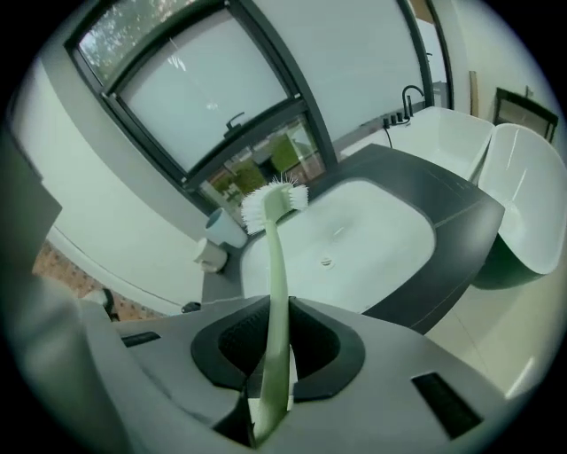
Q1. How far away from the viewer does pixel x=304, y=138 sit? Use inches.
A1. 37

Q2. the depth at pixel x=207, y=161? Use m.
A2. 0.78

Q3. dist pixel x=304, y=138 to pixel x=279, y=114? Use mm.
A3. 292

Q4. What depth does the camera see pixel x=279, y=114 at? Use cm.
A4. 71

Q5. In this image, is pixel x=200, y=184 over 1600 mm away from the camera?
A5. No.

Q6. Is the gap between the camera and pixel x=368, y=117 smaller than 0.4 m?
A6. No.

